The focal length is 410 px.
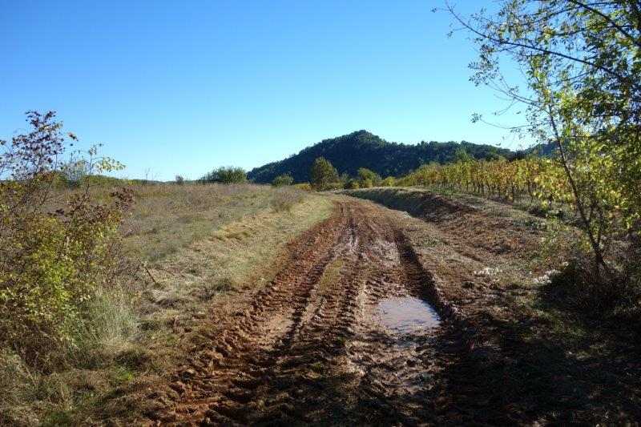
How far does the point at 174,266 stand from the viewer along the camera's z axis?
10219 mm

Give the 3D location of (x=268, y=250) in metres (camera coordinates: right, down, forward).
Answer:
(-1.75, 1.23, 13.56)

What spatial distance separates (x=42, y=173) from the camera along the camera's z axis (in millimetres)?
5453

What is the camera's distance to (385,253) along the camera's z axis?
1368 centimetres

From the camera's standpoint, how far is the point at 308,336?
22.2 feet

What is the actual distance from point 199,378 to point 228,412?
3.21ft

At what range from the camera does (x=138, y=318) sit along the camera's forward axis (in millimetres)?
7051

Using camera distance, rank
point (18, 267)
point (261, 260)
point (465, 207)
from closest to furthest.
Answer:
point (18, 267), point (261, 260), point (465, 207)

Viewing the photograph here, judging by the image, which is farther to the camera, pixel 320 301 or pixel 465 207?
pixel 465 207

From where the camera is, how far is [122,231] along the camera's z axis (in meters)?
15.1

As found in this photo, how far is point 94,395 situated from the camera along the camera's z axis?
16.3ft

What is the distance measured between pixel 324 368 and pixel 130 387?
2.48m

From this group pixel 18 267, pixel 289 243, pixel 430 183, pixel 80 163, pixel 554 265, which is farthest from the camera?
pixel 430 183

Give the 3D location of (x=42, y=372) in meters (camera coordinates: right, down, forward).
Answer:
(-3.64, 2.09, 5.32)

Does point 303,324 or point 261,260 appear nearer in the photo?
point 303,324

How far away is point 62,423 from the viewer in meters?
4.44

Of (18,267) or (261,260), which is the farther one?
(261,260)

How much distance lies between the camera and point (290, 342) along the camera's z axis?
655 cm

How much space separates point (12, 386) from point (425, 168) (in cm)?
5926

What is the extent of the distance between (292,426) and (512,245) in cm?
1101

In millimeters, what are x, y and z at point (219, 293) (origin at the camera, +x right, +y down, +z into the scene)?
(-2182, 1739, 8820)

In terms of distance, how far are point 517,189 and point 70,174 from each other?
106 ft

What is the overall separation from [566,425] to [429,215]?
21.7 m
